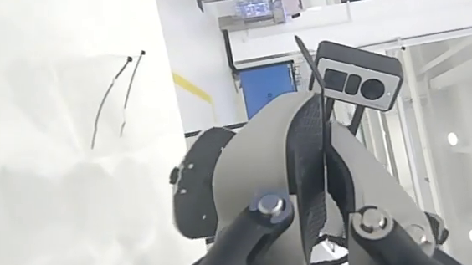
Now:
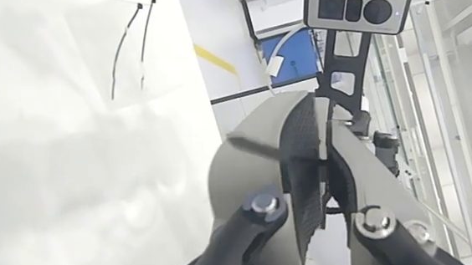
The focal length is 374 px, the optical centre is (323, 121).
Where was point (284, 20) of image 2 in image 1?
[264, 53]
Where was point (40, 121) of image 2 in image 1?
[24, 170]
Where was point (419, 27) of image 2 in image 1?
hidden
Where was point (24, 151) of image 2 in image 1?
[7, 200]
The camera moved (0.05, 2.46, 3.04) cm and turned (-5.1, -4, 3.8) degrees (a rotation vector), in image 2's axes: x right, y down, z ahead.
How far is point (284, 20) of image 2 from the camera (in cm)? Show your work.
In image 1: (264, 53)
Lens distortion: small
Without the rotation = (264, 53) rotated by (5.1, 4, -3.8) degrees = (284, 22)
Disparity in y = 22 − 20 = 2 px, too small to triangulate
Estimated depth ≈ 441.4 cm
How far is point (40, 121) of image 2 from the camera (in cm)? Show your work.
In image 1: (24, 170)
Lens distortion: small
Without the rotation = (24, 170) rotated by (5.1, 4, -3.8) degrees = (70, 153)
Disparity in y = 153 − 121 = 32 px
Pixels from centre = 153 − 121 = 32 px
Depth = (focal length × move down − pixels from centre × move ahead) ÷ disparity = (374 × 2.46 − 32 × 3.04) ÷ 32 = (920.04 − 97.28) ÷ 32 = 822.76 ÷ 32 = 25.7 cm
